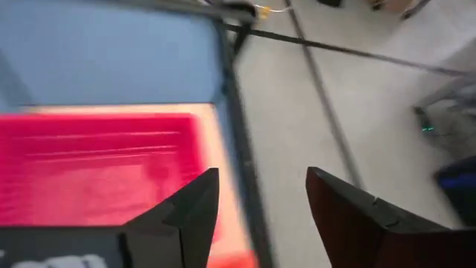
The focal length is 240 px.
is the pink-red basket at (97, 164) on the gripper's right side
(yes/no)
no

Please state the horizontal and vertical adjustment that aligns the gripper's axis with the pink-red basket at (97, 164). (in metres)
0.14 meters left / 0.05 meters down

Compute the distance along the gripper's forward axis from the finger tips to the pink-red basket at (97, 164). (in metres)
0.10 meters

